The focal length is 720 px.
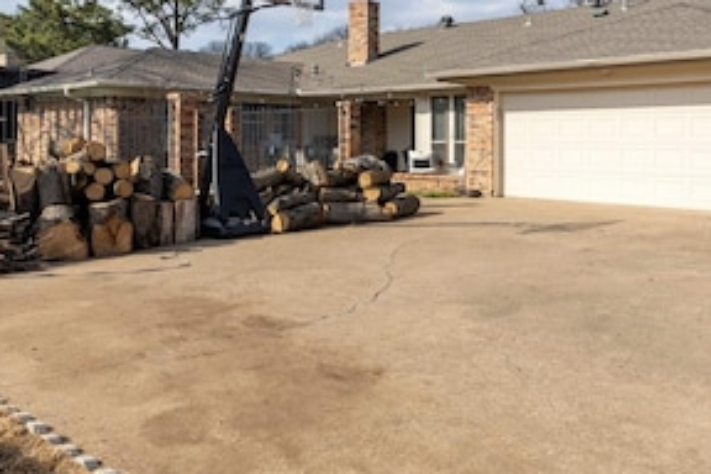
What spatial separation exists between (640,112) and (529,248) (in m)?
5.37

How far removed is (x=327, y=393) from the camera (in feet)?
13.2

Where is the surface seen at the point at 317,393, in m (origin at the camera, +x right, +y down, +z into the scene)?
(-0.20, 0.82, 4.03)

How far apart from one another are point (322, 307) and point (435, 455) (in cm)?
280

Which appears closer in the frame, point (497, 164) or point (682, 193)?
point (682, 193)

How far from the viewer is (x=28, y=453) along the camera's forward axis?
3359 millimetres

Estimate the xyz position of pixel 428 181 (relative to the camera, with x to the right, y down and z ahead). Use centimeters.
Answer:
(173, -135, 1675)

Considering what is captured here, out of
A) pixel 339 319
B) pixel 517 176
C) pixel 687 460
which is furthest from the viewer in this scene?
pixel 517 176

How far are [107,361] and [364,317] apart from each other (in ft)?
6.19

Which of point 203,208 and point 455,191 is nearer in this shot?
point 203,208

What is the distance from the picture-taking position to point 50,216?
8.36 meters

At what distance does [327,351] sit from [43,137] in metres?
17.3

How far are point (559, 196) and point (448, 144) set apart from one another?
4.29 m

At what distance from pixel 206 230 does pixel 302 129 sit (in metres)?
10.6

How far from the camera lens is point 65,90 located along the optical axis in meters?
17.1

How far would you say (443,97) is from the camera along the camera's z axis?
17298 millimetres

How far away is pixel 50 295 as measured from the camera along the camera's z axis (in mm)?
6611

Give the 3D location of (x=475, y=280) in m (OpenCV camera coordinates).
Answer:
(1.15, 0.38, 6.91)

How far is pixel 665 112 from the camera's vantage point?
12.1m

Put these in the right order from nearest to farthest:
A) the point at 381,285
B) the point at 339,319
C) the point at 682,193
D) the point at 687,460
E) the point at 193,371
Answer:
1. the point at 687,460
2. the point at 193,371
3. the point at 339,319
4. the point at 381,285
5. the point at 682,193

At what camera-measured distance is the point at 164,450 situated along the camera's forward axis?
3.37m

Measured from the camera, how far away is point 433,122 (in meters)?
17.7

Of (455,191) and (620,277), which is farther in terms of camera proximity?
(455,191)
